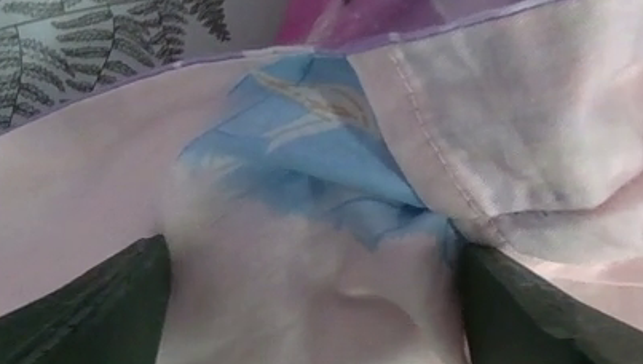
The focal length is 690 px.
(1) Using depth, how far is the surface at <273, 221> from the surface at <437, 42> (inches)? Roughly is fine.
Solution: 2 in
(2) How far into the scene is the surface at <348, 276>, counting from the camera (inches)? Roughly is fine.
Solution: 6 in
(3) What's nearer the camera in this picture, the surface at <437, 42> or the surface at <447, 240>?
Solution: The surface at <437, 42>
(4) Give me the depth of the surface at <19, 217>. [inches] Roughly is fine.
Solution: 6 in
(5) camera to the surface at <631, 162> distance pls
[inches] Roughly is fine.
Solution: 5 in
